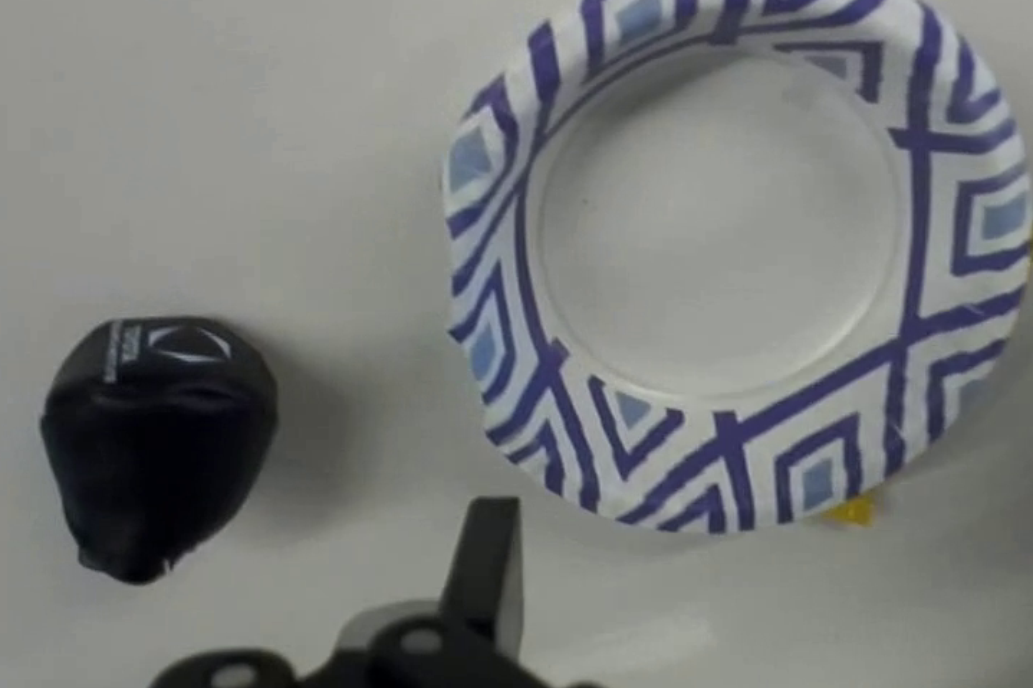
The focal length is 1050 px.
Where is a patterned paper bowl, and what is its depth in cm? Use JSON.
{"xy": [703, 415], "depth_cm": 30.9}
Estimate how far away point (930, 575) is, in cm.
36.0
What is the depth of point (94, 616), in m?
0.338
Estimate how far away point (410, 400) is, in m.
0.309
